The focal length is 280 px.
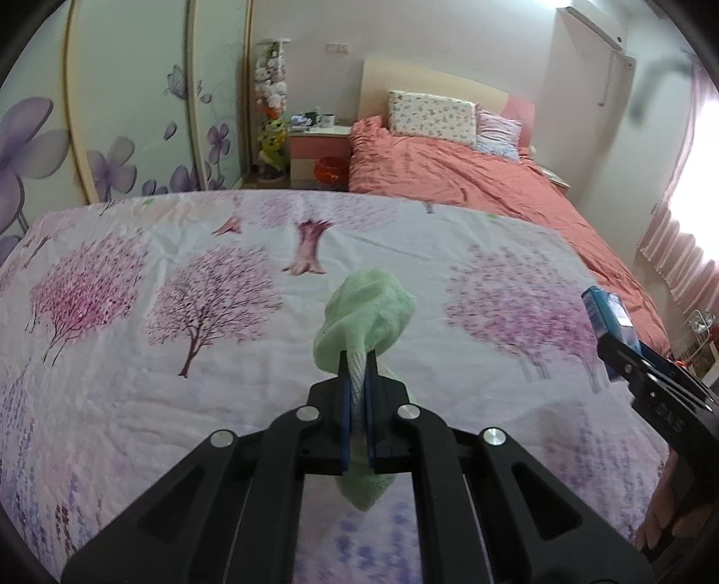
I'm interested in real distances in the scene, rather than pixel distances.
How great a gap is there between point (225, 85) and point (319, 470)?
197.1 centimetres

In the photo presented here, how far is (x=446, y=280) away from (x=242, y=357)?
0.197 metres

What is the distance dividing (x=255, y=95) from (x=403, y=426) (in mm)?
2192

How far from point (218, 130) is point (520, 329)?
1.823m

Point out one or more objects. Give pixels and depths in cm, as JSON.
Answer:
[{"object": "flowered sheet", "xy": [179, 359], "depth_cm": 17.0}, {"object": "crumpled pale green cloth", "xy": [366, 314], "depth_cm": 12.3}, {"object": "pink nightstand", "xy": [319, 148], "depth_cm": 164.6}]

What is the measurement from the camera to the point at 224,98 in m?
1.268

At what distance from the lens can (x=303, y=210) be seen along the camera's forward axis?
327 millimetres

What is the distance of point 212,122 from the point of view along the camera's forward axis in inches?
47.95

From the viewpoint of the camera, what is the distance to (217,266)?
0.243m

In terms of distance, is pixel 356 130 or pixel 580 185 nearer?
pixel 356 130

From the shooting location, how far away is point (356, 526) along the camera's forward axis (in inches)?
4.47

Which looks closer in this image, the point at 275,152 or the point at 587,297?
the point at 587,297

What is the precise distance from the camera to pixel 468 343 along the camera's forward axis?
212 mm

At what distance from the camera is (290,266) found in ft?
0.831

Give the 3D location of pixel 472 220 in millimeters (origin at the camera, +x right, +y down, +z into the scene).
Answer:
(163, -104, 361)

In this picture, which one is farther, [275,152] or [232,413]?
[275,152]

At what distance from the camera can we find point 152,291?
210 mm

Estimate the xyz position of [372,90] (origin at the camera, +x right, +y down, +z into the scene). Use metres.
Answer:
(0.102, -1.437, 1.572)
